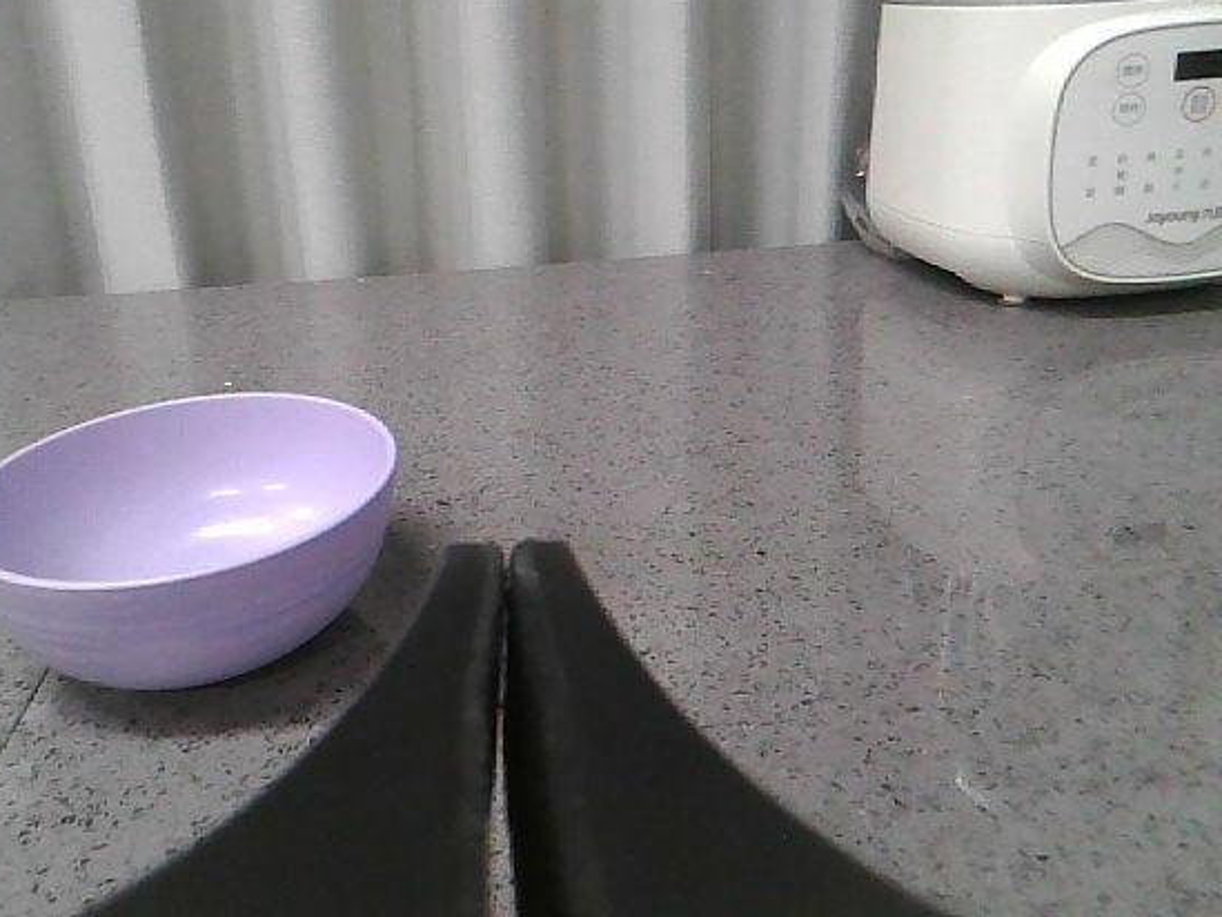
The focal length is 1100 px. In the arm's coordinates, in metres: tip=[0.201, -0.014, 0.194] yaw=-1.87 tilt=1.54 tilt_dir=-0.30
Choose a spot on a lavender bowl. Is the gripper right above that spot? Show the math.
Lavender bowl: pixel (161, 548)
Spot straight below the gripper: below the image
Error right in the image ≈ -0.128 m
Error up in the image ≈ 0.237 m
Image right, in the arm's axes = (cos(yaw), sin(yaw)) = (cos(-1.87), sin(-1.87)) = (-0.295, -0.956)
Image up, in the arm's axes = (-sin(yaw), cos(yaw)) = (0.956, -0.295)
Move = error right × image right + error up × image up = -0.128 × (-0.295, -0.956) + 0.237 × (0.956, -0.295) = (0.264, 0.052) m
Goal = tip + move = (0.201, -0.014) + (0.264, 0.052) = (0.465, 0.038) m
Distance to move = √(0.264² + 0.052²) = 0.269 m
Lined up (within 0.02 m)? 0.269 ≥ 0.02, so no
